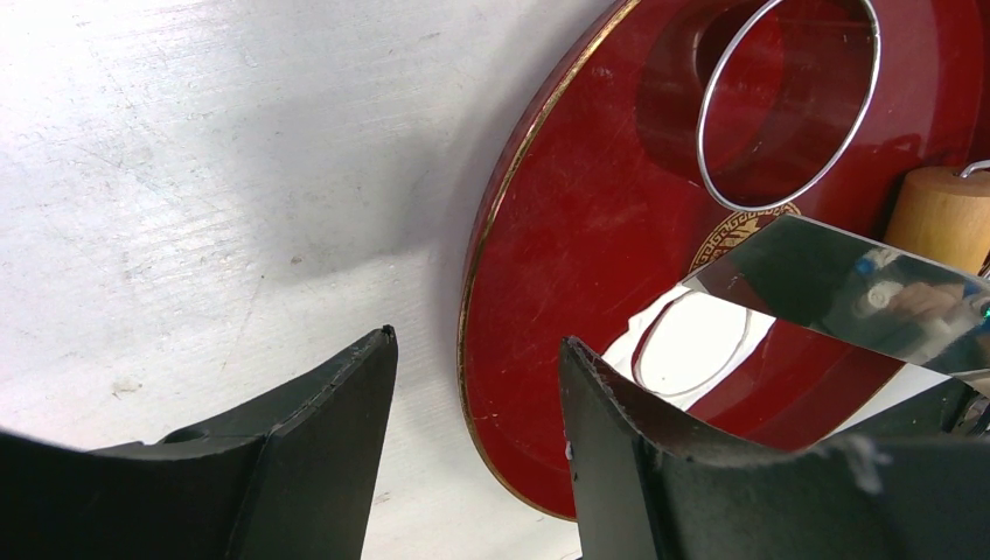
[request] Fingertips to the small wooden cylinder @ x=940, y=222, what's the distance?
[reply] approximately 233 mm
